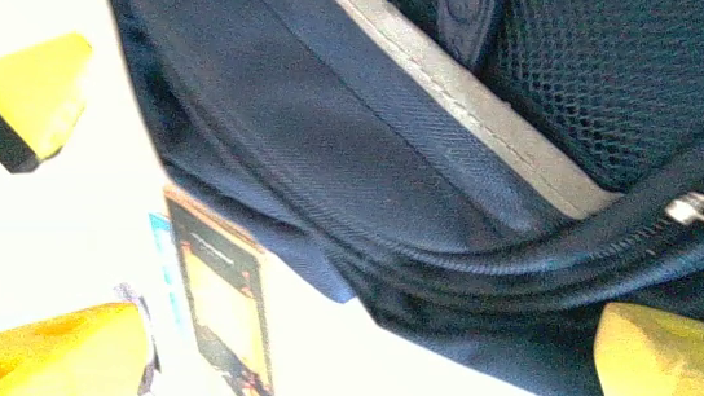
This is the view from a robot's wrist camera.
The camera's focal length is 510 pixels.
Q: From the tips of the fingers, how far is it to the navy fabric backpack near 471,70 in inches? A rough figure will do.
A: 2
